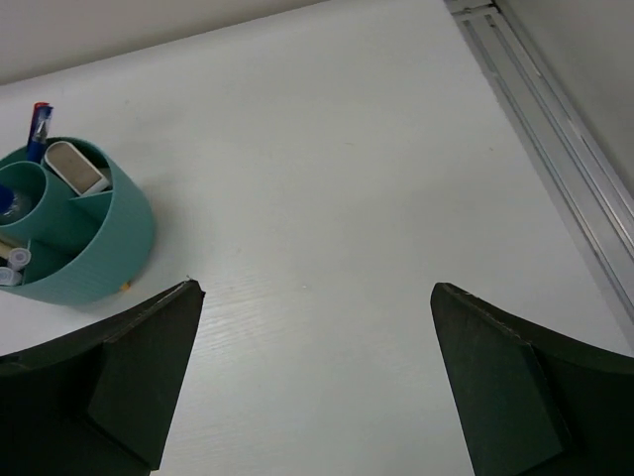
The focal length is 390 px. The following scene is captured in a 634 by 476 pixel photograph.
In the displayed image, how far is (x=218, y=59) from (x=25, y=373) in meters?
0.524

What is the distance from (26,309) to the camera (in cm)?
40.2

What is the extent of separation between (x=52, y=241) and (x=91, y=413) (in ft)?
1.031

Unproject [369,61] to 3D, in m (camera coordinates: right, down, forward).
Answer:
(0.070, -0.216, 0.482)

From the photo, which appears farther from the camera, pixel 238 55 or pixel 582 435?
pixel 238 55

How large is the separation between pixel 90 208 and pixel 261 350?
20.0cm

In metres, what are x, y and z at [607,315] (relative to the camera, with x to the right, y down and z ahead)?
(0.255, 0.069, 0.334)

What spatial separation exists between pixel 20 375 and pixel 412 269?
13.40 inches

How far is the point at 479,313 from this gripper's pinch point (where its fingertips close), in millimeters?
62

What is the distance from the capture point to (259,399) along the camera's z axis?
0.342 metres

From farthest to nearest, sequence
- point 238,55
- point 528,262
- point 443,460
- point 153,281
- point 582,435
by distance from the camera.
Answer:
point 238,55
point 153,281
point 528,262
point 443,460
point 582,435

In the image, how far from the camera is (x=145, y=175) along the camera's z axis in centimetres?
45.4

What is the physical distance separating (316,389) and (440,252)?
17.1 centimetres

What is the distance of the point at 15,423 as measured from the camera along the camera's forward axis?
0.197ft

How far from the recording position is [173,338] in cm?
12.4

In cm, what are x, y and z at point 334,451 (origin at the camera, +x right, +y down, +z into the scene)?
(1.7, 17.7, 31.8)

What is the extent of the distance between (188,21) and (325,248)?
1.235 feet

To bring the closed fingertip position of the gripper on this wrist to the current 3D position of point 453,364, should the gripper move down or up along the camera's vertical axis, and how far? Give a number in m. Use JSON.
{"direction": "down", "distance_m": 0.020}

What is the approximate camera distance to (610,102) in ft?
1.422

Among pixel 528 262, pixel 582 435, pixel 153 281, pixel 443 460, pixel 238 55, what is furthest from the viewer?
pixel 238 55

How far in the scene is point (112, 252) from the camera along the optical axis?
33.9 centimetres

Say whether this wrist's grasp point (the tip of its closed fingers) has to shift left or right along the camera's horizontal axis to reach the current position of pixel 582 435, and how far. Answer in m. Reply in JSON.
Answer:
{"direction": "right", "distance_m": 0.045}

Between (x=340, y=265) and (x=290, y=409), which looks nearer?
(x=290, y=409)

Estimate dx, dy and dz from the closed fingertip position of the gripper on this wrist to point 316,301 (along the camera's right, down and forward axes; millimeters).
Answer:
(3, 41, 221)

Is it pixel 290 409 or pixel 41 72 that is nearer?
pixel 290 409

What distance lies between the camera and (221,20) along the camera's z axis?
532mm

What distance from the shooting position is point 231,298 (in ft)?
1.251
